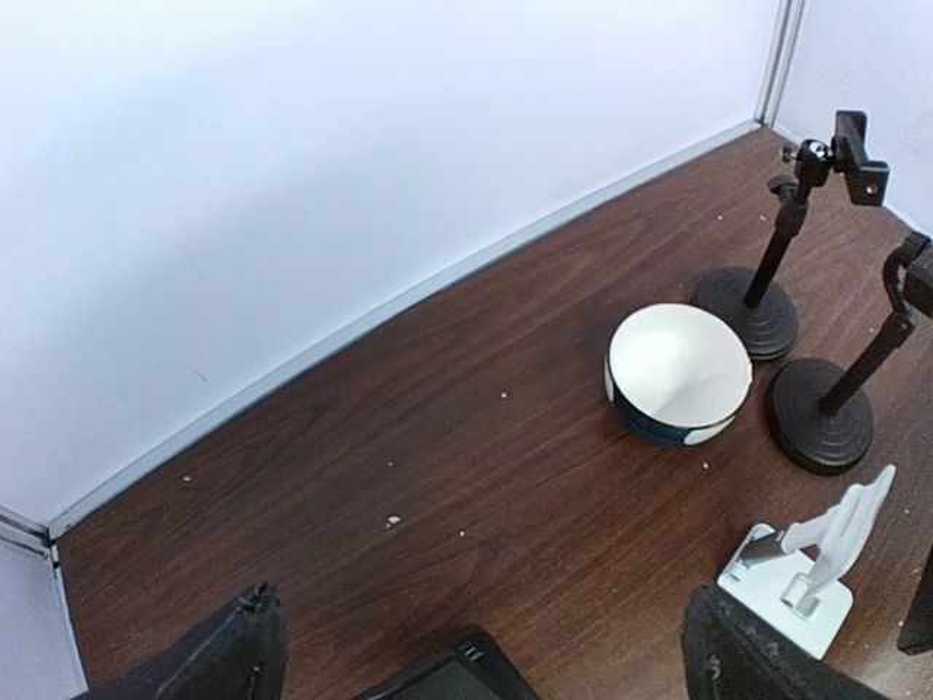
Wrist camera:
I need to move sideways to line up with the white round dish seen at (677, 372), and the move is 15.9 cm right.
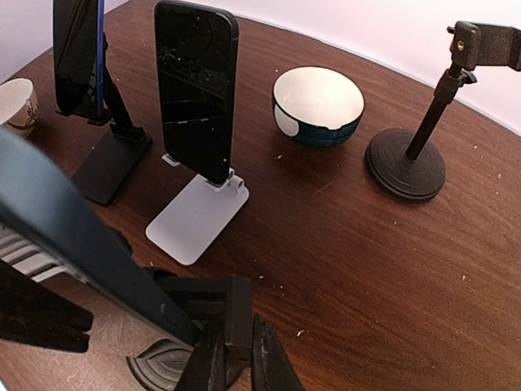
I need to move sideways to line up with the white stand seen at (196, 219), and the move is 4.1 cm left.
